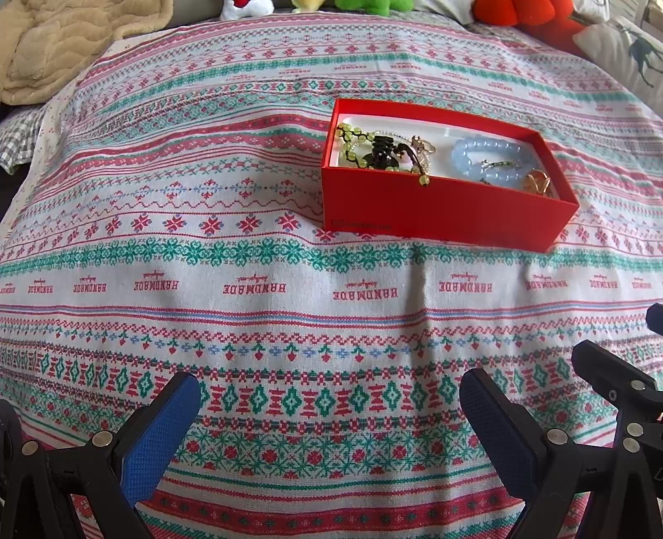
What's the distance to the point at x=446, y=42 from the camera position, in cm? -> 34.4
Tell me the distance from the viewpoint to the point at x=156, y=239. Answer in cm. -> 19.5
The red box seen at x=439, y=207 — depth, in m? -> 0.184
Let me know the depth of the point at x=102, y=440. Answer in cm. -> 5.9
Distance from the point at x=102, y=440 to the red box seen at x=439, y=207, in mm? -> 206
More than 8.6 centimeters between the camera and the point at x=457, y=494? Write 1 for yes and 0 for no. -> 1
